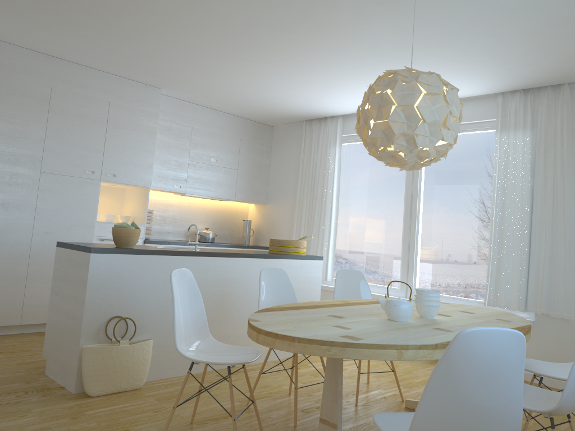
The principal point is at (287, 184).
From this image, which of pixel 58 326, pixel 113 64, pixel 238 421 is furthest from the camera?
pixel 113 64

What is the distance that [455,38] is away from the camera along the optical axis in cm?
373

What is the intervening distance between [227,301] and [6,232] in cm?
220

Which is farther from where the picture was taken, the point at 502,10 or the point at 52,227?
the point at 52,227

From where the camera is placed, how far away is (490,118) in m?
5.05

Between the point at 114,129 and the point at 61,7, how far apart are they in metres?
1.79

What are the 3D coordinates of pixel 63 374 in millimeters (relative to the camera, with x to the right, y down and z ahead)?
(-1519, 1294, 3374)

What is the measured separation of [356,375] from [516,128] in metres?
2.76

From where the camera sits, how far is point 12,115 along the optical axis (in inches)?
183

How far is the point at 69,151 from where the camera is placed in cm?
501

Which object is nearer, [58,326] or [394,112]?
[394,112]

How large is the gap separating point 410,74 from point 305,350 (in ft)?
5.54

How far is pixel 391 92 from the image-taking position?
9.25ft

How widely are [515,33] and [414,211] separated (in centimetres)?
246

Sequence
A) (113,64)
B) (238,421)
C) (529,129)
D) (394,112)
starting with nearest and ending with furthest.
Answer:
1. (394,112)
2. (238,421)
3. (529,129)
4. (113,64)

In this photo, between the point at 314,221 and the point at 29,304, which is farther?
the point at 314,221

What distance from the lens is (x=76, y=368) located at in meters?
3.25

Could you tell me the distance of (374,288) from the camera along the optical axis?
19.1 feet

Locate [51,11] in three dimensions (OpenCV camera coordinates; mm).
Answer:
(-1822, -1333, 3834)

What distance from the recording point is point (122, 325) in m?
3.48

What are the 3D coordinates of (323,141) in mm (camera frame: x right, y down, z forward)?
(473, -562, 6494)

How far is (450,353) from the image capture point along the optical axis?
155 centimetres

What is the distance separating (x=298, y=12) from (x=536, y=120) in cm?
265
